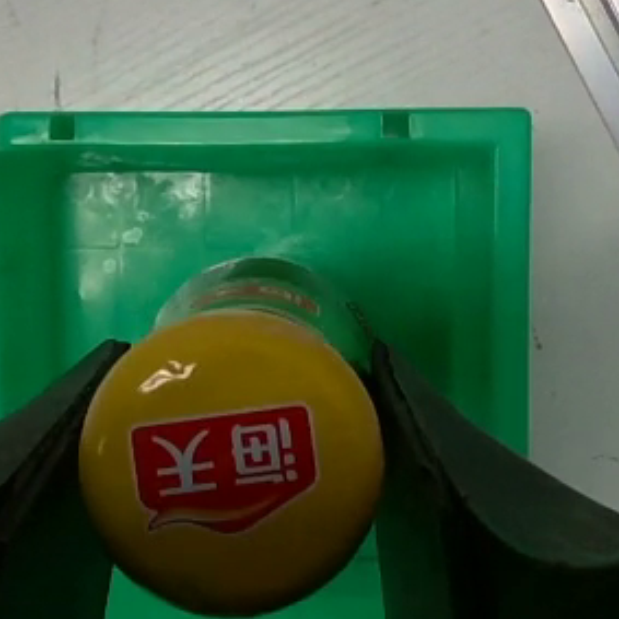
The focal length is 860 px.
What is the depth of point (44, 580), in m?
0.094
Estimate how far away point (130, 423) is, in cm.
9.1
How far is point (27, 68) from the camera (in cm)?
30.9
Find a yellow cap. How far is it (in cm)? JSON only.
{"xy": [232, 462], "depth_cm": 8.9}
